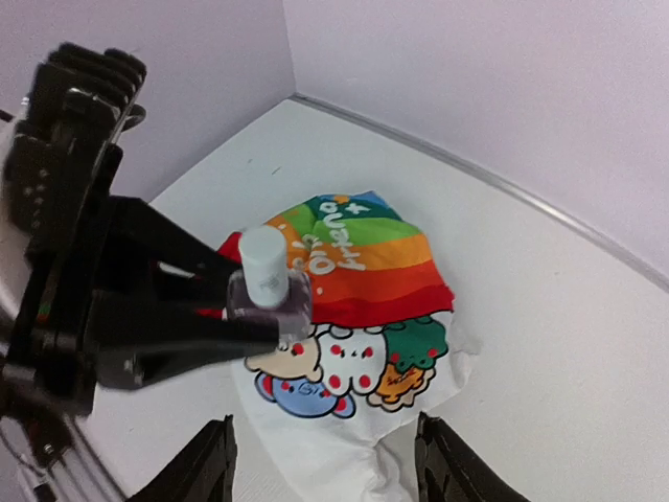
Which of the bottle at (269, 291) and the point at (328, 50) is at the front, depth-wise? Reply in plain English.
The bottle at (269, 291), it seems.
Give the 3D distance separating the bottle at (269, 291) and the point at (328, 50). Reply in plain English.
Roughly 661 millimetres in a straight line.
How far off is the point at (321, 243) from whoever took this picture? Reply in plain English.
Around 408 millimetres.
